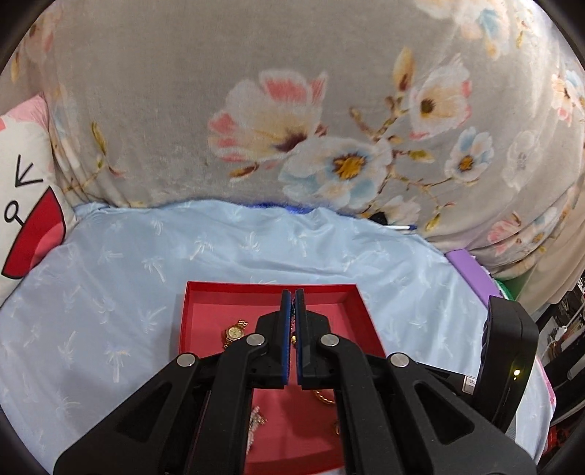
Input: Say how far the surface at (x=159, y=309) is from the surface at (x=265, y=299). (Unit: cm) No need to be exact. Spell it out.
Output: fifteen centimetres
Input: Find which of the surface at (x=308, y=362) and the surface at (x=136, y=257) lies farther from the camera.
Output: the surface at (x=136, y=257)
Input: What distance separates the surface at (x=414, y=228) from the camera? (Unit: cm) No need to be exact. Spell it out.
Output: fifty-seven centimetres
